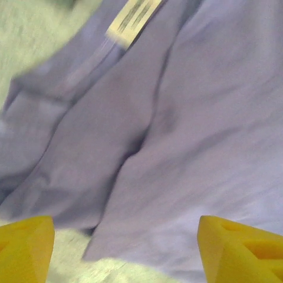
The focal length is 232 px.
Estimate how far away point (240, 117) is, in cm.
18.0
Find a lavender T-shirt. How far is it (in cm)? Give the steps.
Pixel: (196, 148)
Endpoints: (141, 33), (141, 263)
Apparent size = 263 − 33 = 230 px
True size ≈ 17.7 cm
Depth = focal length × true size / apparent size = 232 × 17.7 / 230 = 17.9 cm
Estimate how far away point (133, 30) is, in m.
0.140
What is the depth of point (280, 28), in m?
0.169
